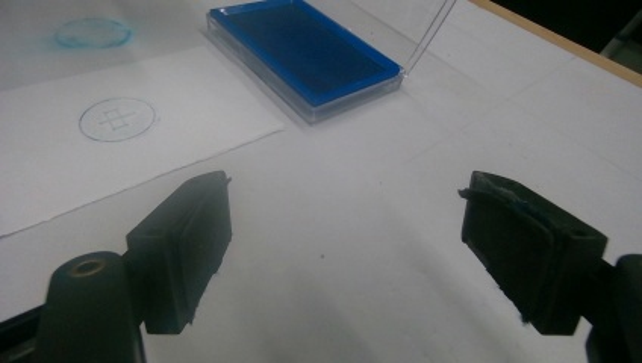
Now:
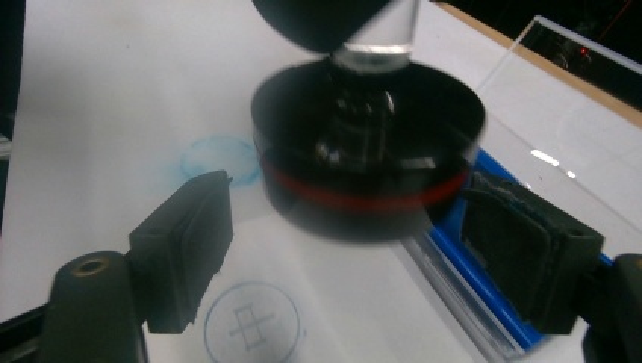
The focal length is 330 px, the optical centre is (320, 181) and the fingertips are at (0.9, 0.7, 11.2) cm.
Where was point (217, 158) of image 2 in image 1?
[89, 32]
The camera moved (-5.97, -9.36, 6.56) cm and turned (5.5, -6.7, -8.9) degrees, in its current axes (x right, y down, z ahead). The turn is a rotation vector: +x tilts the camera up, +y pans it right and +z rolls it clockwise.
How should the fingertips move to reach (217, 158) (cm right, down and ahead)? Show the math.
In image 1: (89, 32)
Lens distortion: small
With the camera's turn undone = (89, 32) rotated by (-5.5, 6.7, 8.9) degrees = (170, 50)
Parallax in y = 50 − 158 = -108 px
Pixels from centre = 50 − 181 = -131 px
Depth = (focal length × move down − pixels from centre × move ahead) ÷ parallax = (330 × (-9.36) − (-131) × 6.56) ÷ (-108) = (-3088.8 − (-859.36)) ÷ (-108) = -2229.44 ÷ (-108) = 20.6 cm
Right of the camera = (x − centre x) × depth ÷ focal length = (217 − 320) × 20.6 ÷ 330 = -6.4 cm
Down from the camera = (y − centre y) × depth ÷ focal length = (158 − 181) × 20.6 ÷ 330 = -1.4 cm
From the fingertips = (right, down, depth) − fingertips = (-6.4, -1.4, 20.6) − (0.9, 0.7, 11.2) = (-7.3, -2.1, 9.4) cm
Would the fingertips close on that exact spot? no
